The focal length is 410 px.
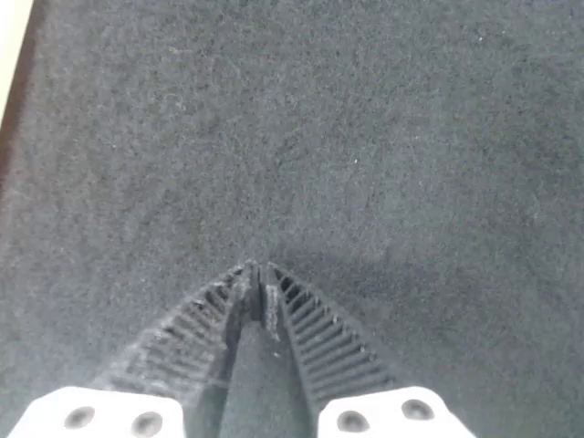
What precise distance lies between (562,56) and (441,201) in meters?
0.069

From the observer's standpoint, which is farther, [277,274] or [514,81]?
[514,81]

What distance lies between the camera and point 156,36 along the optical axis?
138mm

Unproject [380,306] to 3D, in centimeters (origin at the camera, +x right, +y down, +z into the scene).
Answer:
(3.1, 3.1, 13.7)

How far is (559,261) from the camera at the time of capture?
14.1cm

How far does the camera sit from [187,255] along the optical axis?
0.439ft

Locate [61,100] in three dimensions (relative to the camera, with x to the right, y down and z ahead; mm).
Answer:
(-73, -36, 134)

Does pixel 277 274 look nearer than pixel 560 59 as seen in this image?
Yes

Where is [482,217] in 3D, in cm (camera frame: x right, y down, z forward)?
(6.6, 0.2, 14.1)

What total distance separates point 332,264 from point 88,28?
11.2 centimetres

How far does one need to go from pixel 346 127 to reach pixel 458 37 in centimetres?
5.1

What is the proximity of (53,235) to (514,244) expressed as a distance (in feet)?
0.494

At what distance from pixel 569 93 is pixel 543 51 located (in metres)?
0.017

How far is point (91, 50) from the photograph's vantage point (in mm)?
136

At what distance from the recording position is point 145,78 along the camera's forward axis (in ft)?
0.448

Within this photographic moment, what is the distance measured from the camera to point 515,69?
144 millimetres

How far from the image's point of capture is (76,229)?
0.132 meters

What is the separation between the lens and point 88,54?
0.447 ft

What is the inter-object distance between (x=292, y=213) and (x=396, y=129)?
4.5cm

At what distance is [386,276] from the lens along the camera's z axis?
0.138 meters
